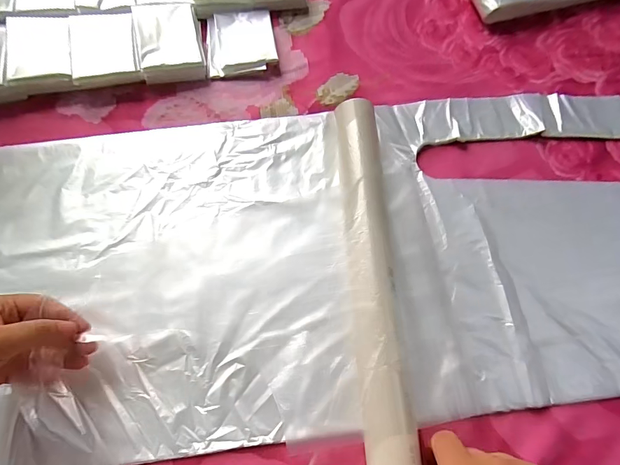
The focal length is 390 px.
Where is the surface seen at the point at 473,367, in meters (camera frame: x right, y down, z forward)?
(0.134, 0.112, 0.325)

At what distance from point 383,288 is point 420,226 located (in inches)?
3.32

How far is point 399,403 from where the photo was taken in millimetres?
284

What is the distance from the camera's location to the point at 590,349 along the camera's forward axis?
0.33 meters

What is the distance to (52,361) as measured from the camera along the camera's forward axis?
0.905ft

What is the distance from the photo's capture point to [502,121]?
42.5 cm

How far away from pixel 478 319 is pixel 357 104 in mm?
224

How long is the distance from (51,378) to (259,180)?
24.1 cm

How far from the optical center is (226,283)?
0.34 metres

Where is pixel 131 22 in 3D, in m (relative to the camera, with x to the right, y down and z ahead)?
(-0.188, -0.218, 0.420)

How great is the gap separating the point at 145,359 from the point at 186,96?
274mm

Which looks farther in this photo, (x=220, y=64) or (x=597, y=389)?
(x=220, y=64)

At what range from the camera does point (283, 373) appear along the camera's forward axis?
312 mm

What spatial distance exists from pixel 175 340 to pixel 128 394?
55 mm

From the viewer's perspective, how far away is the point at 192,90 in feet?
1.41

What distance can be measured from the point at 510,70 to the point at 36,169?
0.50m

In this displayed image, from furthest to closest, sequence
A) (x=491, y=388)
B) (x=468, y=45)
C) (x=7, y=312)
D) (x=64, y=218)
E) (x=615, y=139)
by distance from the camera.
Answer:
(x=468, y=45) > (x=615, y=139) > (x=64, y=218) > (x=491, y=388) > (x=7, y=312)

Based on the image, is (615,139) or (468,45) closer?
(615,139)

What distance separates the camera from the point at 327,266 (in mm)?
347

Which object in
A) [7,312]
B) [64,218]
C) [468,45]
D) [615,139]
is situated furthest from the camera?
[468,45]

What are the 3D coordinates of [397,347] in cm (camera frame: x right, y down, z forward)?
(6.6, 8.9, 29.9)

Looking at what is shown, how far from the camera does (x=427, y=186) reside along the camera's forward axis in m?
0.39
